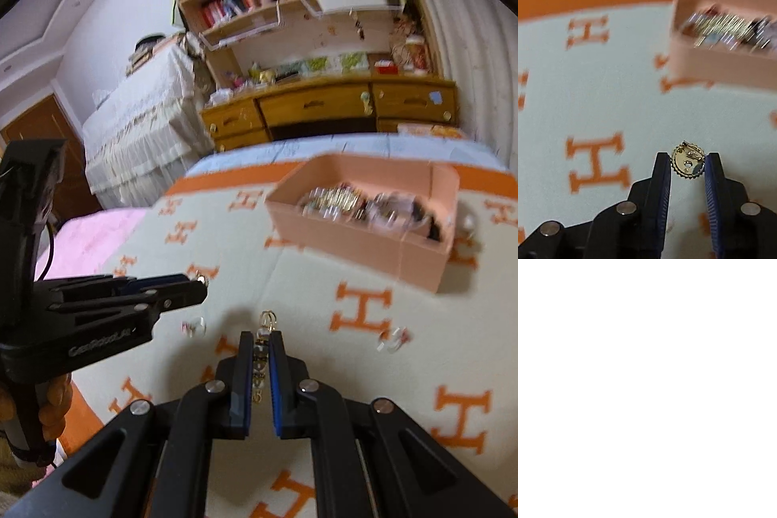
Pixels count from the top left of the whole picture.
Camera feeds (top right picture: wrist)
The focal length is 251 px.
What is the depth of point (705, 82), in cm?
22.5
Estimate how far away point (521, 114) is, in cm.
18.7
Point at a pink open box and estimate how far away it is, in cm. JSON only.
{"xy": [762, 71], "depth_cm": 20.7}
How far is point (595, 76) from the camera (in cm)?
21.8
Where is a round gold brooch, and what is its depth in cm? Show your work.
Pixel: (689, 163)
Edge pixels: (686, 179), (689, 142)
Apparent size = sqrt((689 - 686)^2 + (179 - 142)^2) = 37 px
Physical size ≈ 1.9 cm
Depth = focal length * physical size / apparent size = 251 * 1.9 / 37 = 12.9 cm
